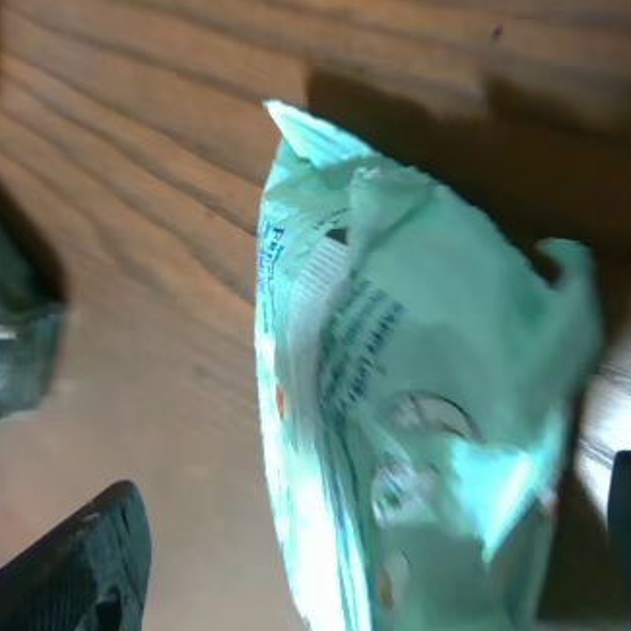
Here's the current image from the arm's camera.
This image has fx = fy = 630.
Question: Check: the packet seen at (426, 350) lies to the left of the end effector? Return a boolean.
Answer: false

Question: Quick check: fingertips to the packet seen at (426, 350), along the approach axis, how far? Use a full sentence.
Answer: In the gripper's forward direction, the gap from the tips to the packet seen at (426, 350) measures 0.8 cm.

